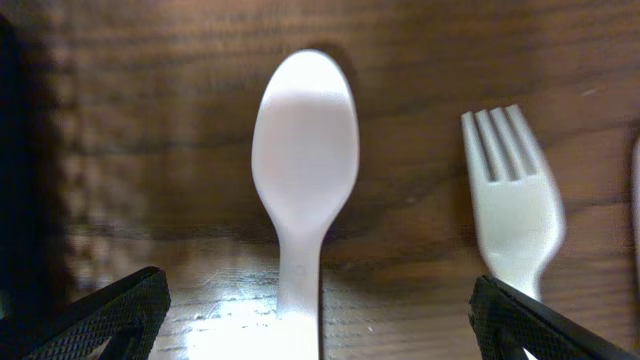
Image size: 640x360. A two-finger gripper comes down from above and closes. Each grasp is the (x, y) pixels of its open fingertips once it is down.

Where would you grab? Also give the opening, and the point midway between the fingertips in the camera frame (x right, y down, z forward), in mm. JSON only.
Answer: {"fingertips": [[219, 164], [387, 167]], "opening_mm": 56, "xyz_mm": [-4, -4, 108]}

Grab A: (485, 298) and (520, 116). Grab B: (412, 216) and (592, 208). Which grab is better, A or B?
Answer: B

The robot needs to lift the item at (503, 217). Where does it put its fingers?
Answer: [[434, 217], [571, 203]]

